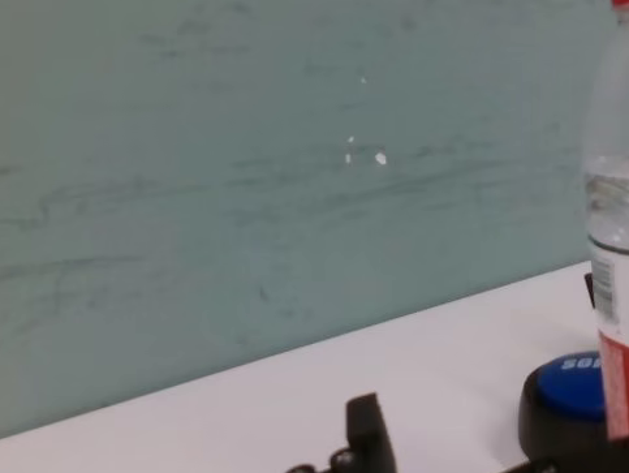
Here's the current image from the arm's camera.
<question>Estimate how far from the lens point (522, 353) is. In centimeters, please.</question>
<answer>It's roughly 50.2 centimeters from the lens.</answer>
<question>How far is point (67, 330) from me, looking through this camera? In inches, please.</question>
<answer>It's 20.0 inches away.</answer>
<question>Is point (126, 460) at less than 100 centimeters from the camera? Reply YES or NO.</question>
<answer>YES.</answer>
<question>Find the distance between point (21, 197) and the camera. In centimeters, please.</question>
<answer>48.5 centimeters from the camera.</answer>
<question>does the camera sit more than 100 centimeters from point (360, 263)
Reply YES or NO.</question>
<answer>NO.</answer>
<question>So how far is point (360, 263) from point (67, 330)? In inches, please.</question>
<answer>8.2 inches or so.</answer>
